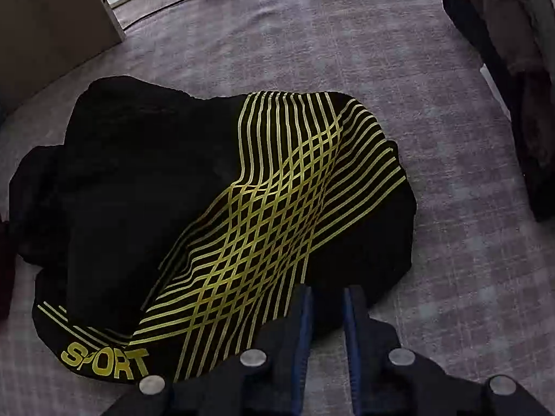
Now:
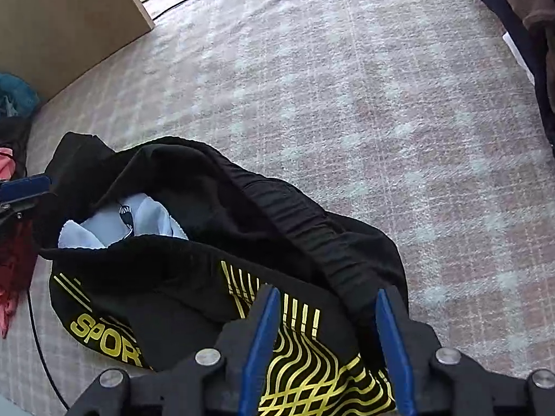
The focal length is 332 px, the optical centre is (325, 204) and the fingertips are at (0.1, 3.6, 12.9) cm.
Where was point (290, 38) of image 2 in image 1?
[274, 61]
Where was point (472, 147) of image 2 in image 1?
[453, 177]
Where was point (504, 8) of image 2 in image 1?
[486, 47]
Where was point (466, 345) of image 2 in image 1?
[457, 350]
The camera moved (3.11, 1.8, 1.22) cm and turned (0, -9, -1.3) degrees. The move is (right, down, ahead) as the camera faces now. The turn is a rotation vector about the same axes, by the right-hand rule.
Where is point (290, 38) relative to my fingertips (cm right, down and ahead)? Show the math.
Match in image 1: (274, 61)
Lens distortion: significant, but it mostly cancels in the depth
Without the rotation = (274, 61) rotated by (0, 9, 1.3) degrees = (330, 62)
Disparity in x = 330 - 290 = 40 px
Pixels from centre = 330 - 325 = 5 px
Depth = (focal length * move right - pixels from centre * move ahead) / disparity = (332 * 3.11 - 5 * 1.22) / 40 = (1032.52 - 6.1) / 40 = 1026.42 / 40 = 25.7 cm
Right of the camera ~ -3.0 cm
Down from the camera ~ -14.2 cm
Offset = (right, down, depth) - fingertips = (-3.0, -14.2, 25.7) - (0.1, 3.6, 12.9) = (-3.1, -17.8, 12.8) cm
Is that point where the fingertips would close? no
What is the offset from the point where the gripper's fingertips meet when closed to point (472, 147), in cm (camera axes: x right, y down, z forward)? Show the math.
Match in image 1: (453, 177)
Lens distortion: significant, but it mostly cancels in the depth
Without the rotation = (453, 177) rotated by (0, 9, 1.3) degrees = (518, 179)
Disparity in x = 518 - 472 = 46 px
Pixels from centre = 518 - 325 = 193 px
Depth = (focal length * move right - pixels from centre * move ahead) / disparity = (332 * 3.11 - 193 * 1.22) / 46 = (1032.52 - 235.46) / 46 = 797.06 / 46 = 17.3 cm
Right of the camera ~ 8.3 cm
Down from the camera ~ -3.2 cm
Offset = (right, down, depth) - fingertips = (8.3, -3.2, 17.3) - (0.1, 3.6, 12.9) = (8.2, -6.8, 4.4) cm
Is that point where the fingertips would close? no
